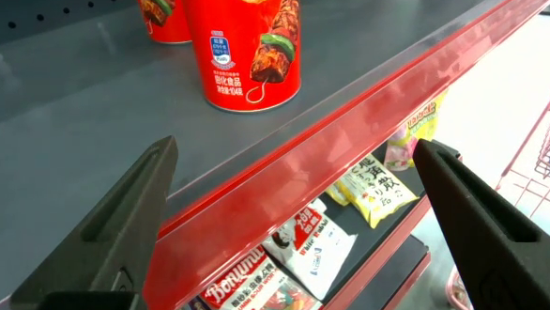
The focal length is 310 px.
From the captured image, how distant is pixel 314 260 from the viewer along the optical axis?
537mm

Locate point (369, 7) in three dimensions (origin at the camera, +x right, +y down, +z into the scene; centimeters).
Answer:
(9.8, -15.1, 31.9)

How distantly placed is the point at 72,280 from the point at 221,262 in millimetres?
94

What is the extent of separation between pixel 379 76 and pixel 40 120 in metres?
0.234

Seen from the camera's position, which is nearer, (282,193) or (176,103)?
(282,193)

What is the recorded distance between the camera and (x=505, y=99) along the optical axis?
1758mm

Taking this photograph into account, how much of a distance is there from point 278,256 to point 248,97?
1.361 ft

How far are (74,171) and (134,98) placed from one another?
0.071 m

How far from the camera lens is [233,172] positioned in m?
0.159

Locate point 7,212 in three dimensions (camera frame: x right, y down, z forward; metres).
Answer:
(-0.131, 0.028, 0.150)

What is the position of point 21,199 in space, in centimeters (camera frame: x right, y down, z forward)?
(-12.9, 2.3, 15.6)

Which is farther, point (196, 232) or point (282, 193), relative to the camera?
point (282, 193)

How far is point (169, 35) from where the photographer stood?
0.271 m

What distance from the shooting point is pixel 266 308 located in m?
0.482

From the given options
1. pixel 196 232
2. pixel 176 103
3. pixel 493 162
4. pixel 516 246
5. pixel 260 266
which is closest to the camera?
pixel 516 246

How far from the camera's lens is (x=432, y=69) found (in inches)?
9.97

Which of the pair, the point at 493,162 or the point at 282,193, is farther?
the point at 493,162

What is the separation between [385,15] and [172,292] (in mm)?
298

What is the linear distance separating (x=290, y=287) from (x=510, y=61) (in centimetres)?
232.1

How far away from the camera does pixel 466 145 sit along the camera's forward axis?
1.513m

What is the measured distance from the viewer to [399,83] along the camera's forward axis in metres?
0.228

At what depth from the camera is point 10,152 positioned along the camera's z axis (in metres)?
0.184

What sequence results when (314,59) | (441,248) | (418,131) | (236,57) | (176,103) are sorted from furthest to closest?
1. (441,248)
2. (418,131)
3. (314,59)
4. (176,103)
5. (236,57)
